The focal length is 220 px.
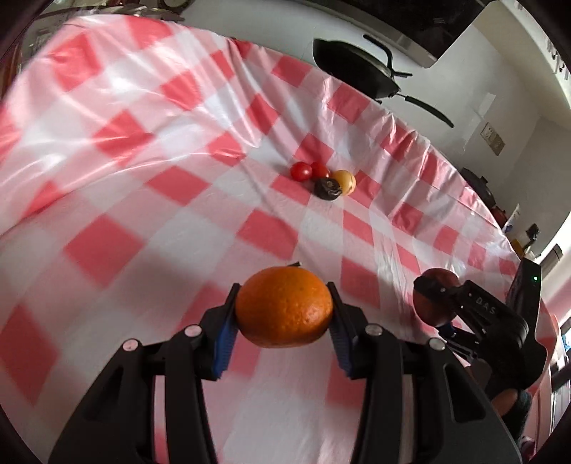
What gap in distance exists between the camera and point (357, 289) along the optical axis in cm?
22.3

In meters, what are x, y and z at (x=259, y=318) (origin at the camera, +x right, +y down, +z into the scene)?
(-0.010, 0.033, 0.082)

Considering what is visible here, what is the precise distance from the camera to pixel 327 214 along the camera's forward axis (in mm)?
304

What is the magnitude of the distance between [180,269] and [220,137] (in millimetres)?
208

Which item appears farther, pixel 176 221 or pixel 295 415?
pixel 176 221

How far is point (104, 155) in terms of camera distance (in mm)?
149

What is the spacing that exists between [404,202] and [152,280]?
41.9 centimetres

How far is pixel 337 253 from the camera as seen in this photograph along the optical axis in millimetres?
250

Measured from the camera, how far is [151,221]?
0.544 feet

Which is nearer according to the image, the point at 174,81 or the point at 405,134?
the point at 174,81

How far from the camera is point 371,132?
1.060 feet

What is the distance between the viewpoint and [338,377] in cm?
14.2

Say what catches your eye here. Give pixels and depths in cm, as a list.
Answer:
- black wok (353, 68): 44.5 cm
- dark fruit (327, 189): 31.8 cm
- bench (150, 200): 18.0 cm
- yellow fruit (344, 180): 34.0 cm

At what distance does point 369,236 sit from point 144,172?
1.029 feet

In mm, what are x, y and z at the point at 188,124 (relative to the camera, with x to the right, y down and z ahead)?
(-117, -136, 226)

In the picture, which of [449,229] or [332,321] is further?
[449,229]

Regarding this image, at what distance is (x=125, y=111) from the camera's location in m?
0.159

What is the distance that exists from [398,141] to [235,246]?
32.3 centimetres
